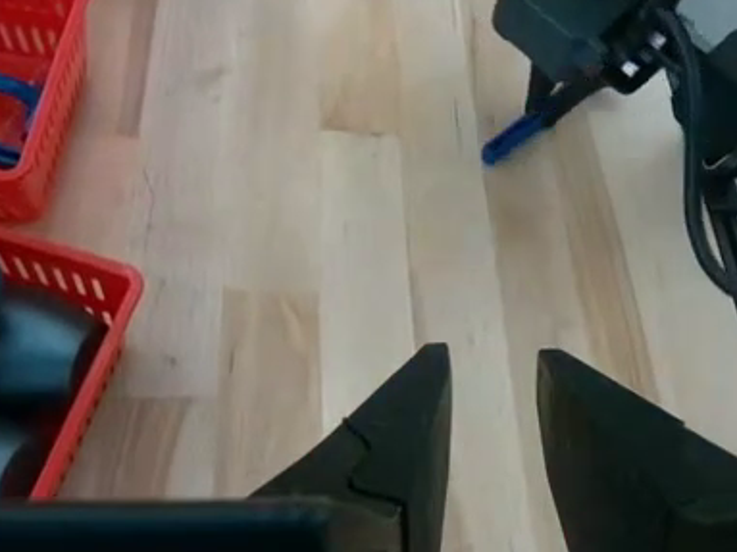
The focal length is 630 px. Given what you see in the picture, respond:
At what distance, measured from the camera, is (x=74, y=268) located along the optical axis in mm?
231

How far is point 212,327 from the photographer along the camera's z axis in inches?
11.19

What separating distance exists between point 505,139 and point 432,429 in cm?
28.7

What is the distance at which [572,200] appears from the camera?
1.116ft

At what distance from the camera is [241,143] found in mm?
324

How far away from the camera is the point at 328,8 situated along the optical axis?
0.369m

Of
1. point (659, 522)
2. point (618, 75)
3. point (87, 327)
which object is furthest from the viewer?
point (618, 75)

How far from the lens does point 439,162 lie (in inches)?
13.28

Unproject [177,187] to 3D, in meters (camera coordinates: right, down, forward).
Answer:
(-0.090, -0.043, 0.309)

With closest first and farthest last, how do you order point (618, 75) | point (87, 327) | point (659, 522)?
point (659, 522), point (87, 327), point (618, 75)

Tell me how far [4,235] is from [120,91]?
12.3cm

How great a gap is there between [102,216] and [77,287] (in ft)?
0.225

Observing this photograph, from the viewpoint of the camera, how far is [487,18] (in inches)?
15.26

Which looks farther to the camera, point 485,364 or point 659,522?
point 485,364

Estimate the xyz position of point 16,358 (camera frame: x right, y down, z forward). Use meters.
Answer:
(-0.115, 0.027, 0.218)

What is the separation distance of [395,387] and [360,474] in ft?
0.082

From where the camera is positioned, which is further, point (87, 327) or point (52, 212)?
point (52, 212)

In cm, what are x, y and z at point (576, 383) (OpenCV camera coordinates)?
(3.0, 1.5, 8.6)

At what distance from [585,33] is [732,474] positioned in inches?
8.43

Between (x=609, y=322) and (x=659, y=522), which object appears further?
(x=609, y=322)

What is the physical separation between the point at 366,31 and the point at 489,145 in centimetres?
10.2

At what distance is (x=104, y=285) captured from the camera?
23.3 cm

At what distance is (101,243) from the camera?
0.292 m
